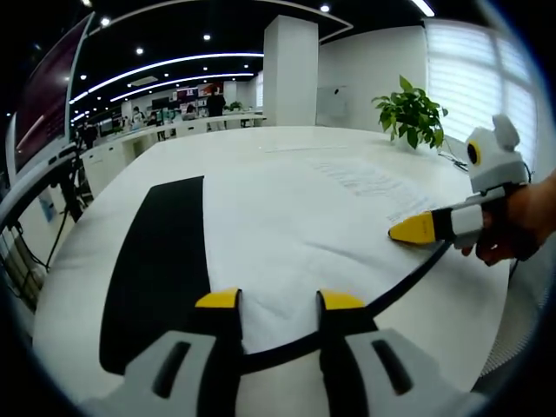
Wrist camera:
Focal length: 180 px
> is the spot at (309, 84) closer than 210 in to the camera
Yep.
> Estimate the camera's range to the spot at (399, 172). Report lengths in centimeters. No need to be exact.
38 cm.
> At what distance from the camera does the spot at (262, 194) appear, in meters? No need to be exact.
0.25 m.
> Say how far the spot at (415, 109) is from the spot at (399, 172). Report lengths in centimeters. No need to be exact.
51 cm.
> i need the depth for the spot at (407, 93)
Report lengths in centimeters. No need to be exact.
57 cm.
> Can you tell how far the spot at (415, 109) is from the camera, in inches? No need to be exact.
22 in.
